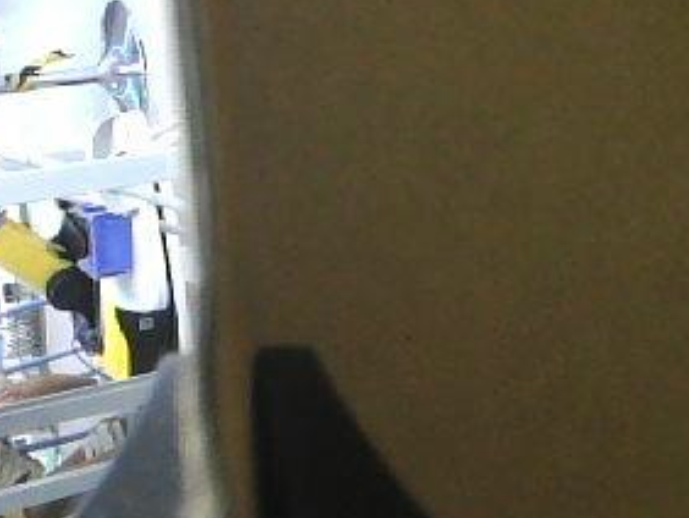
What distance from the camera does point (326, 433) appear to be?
9.9 cm

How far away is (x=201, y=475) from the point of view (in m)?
0.09

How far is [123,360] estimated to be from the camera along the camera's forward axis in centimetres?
276.8

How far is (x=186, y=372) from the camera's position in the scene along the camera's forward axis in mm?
111
